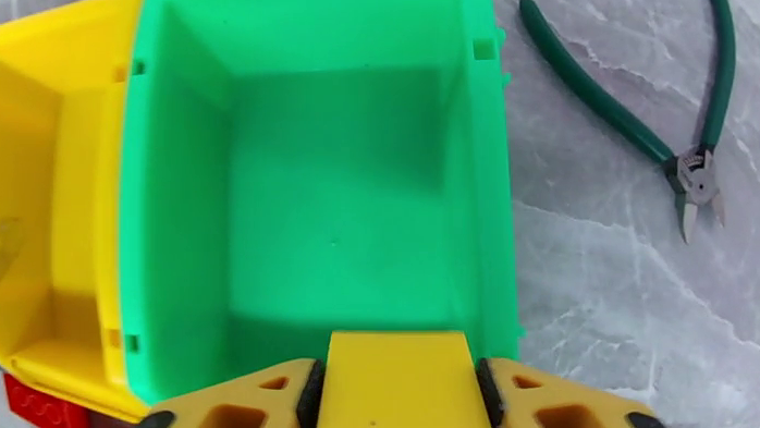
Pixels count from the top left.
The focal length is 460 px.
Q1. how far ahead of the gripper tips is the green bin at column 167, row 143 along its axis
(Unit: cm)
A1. 7.0

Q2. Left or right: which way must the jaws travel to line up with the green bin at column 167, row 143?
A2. left

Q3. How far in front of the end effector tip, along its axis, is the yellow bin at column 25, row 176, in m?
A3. 0.096

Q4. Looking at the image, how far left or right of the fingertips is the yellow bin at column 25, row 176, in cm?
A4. 19.9 to the left

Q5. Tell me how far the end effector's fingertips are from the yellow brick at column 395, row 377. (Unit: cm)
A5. 0.9

